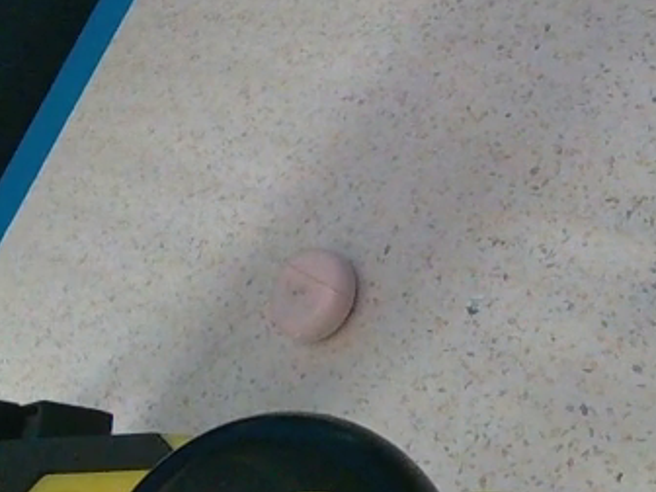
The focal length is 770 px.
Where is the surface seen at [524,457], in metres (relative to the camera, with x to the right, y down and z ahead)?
(0.080, 0.086, 0.305)

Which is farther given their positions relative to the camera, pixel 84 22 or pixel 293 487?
pixel 84 22

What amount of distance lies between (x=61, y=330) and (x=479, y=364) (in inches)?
13.06

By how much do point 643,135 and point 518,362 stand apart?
115 mm

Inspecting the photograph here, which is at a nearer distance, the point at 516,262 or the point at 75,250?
the point at 516,262

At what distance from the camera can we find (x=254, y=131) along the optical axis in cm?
50.7

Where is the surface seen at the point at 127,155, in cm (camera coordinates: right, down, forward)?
(-15.0, -6.9, 59.1)

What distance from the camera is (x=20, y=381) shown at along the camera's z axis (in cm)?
55.4

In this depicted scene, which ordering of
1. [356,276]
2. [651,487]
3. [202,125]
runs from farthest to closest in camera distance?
1. [202,125]
2. [356,276]
3. [651,487]

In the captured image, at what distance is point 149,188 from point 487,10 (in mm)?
270

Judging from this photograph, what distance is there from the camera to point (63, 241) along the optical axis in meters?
0.60

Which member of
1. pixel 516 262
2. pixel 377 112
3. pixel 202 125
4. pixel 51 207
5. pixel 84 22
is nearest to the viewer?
pixel 516 262

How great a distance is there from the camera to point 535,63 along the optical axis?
385 millimetres

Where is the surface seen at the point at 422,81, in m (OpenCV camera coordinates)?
(0.054, -0.093, 0.430)

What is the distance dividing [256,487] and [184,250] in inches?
16.10

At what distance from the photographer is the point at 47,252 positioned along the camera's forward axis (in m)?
0.60

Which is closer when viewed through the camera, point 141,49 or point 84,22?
point 141,49

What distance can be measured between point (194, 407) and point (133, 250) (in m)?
0.14

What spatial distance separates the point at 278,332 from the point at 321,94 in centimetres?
15.6

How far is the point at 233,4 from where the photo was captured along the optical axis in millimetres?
590

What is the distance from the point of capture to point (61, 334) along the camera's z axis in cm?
54.8

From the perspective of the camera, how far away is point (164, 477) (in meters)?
0.10

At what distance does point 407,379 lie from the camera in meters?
0.36
